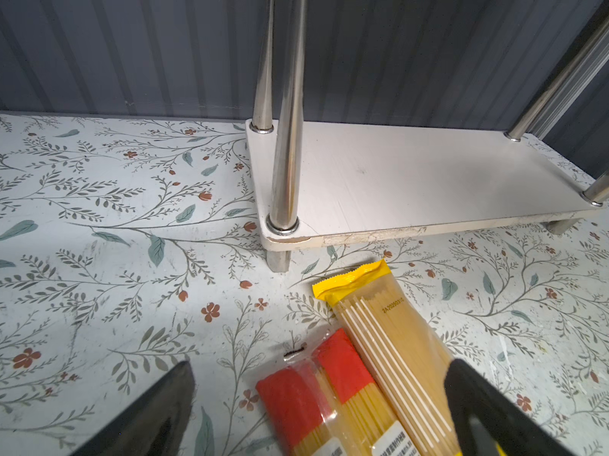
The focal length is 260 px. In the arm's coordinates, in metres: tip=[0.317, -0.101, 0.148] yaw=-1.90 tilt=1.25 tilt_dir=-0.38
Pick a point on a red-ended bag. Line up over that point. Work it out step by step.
Red-ended bag: at (301, 399)
Going straight down, the gripper lands at: (290, 433)
Gap right in the image ≈ 0.006 m
Gap up in the image ≈ 0.017 m
Image right, in the arm's axes = (cos(yaw), sin(yaw)) = (cos(-1.90), sin(-1.90)) = (-0.323, -0.946)
Image up, in the arm's axes = (-sin(yaw), cos(yaw)) = (0.946, -0.323)
Move = gap right * image right + gap up * image up = 0.006 * (-0.323, -0.946) + 0.017 * (0.946, -0.323) = (0.014, -0.011) m
New position = tip + move = (0.317, -0.101) + (0.014, -0.011) = (0.331, -0.112) m
Distance to move = sqrt(0.014^2 + (-0.011)^2) = 0.018 m
Lined up before moving (within 0.02 m)? 0.018 < 0.02, so yes
